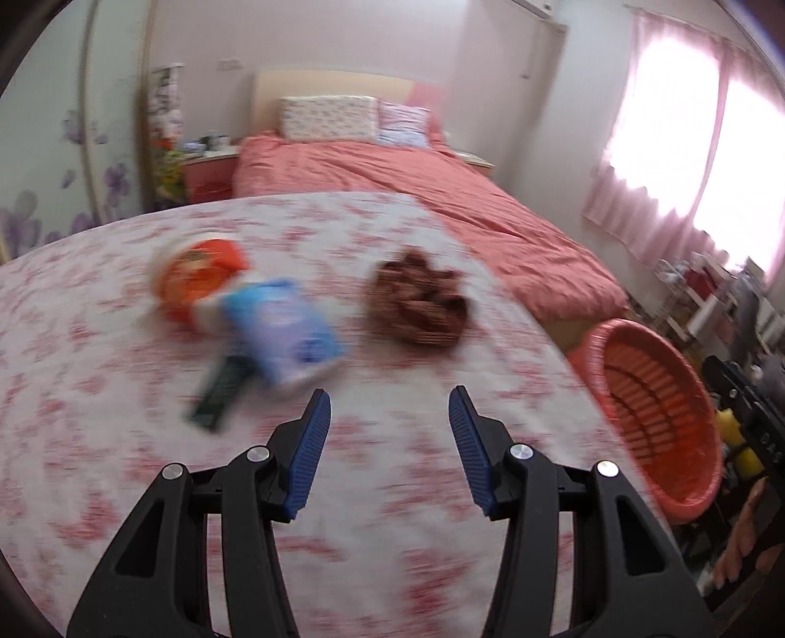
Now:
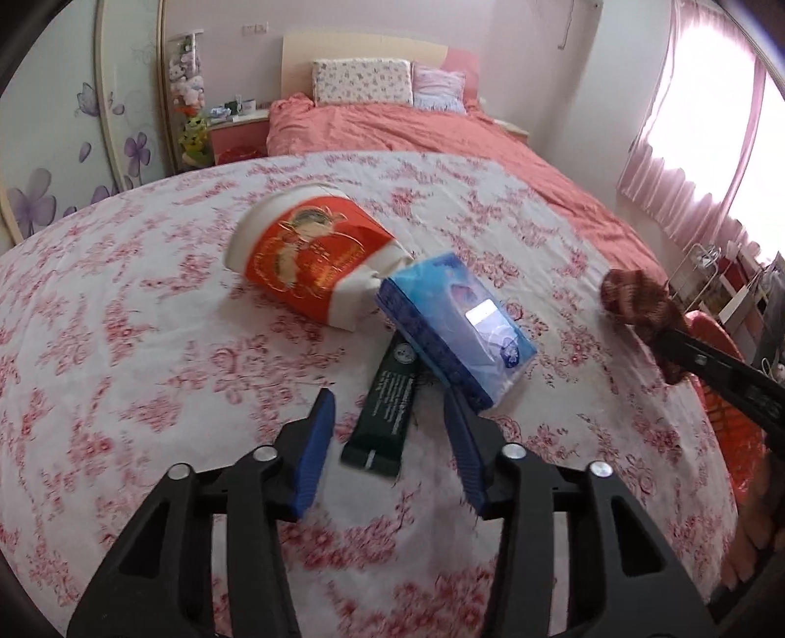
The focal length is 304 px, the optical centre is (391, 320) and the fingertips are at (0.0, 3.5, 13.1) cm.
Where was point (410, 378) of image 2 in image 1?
[241, 371]
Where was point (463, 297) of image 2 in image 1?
[276, 309]
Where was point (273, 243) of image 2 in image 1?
[173, 274]
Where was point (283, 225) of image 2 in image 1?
[181, 261]
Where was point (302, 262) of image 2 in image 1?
[188, 288]
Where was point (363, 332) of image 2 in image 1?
[228, 339]
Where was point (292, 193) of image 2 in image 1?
[190, 237]
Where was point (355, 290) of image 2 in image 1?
[211, 307]
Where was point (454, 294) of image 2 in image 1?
[263, 308]
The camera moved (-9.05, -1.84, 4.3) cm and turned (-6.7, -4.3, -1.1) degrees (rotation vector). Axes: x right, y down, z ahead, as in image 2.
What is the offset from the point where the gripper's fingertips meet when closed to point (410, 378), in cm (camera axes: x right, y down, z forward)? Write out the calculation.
In image 1: (241, 371)
Lens distortion: too large to triangulate
Estimated depth ≈ 13.5 cm
Right of the camera = (x − centre x) × depth ÷ focal length = (410 − 391) × 13.5 ÷ 304 = 0.8 cm
Down from the camera = (y − centre y) × depth ÷ focal length = (378 − 320) × 13.5 ÷ 304 = 2.6 cm
Offset = (right, down, depth) − fingertips = (0.8, 2.6, 13.5) − (0.0, 3.5, 13.1) = (0.8, -0.9, 0.4) cm
Would closing now pinch that exact spot? maybe
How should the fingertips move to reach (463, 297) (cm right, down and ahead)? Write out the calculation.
In image 1: (276, 309)
Lens distortion: small
Without the rotation = (276, 309) rotated by (6.7, 4.3, 1.1) degrees = (301, 272)
Parallax in x = 301 − 463 = -162 px
Pixels from centre = 301 − 391 = -90 px
Depth = (focal length × move right − pixels from centre × move ahead) ÷ parallax = (304 × (-9.05) − (-90) × 4.3) ÷ (-162) = (-2751.2 − (-387)) ÷ (-162) = -2364.2 ÷ (-162) = 14.6 cm
Right of the camera = (x − centre x) × depth ÷ focal length = (463 − 391) × 14.6 ÷ 304 = 3.5 cm
Down from the camera = (y − centre y) × depth ÷ focal length = (297 − 320) × 14.6 ÷ 304 = -1.1 cm
Offset = (right, down, depth) − fingertips = (3.5, -1.1, 14.6) − (0.0, 3.5, 13.1) = (3.5, -4.6, 1.5) cm
Would closing now pinch that exact spot? no
